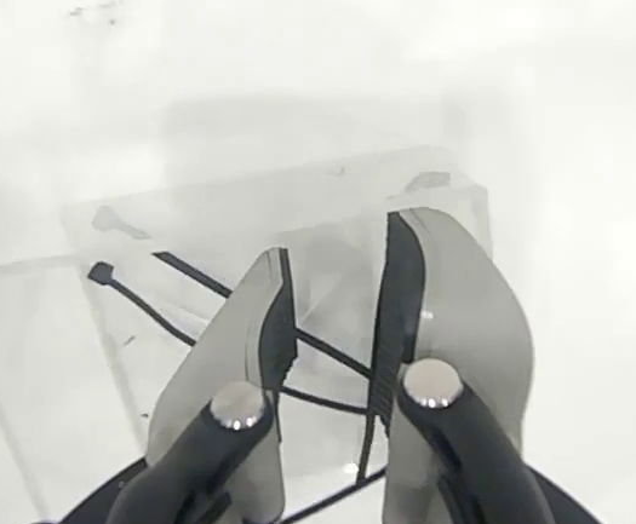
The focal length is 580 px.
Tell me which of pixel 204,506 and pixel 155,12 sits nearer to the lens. Pixel 204,506.
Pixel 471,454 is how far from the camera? ~80 millimeters.
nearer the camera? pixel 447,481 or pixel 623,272 Pixel 447,481.
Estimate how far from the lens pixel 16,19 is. ~116 millimeters.
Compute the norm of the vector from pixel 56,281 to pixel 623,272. ~136 millimeters.
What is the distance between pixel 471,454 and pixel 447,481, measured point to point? ~5 millimeters.
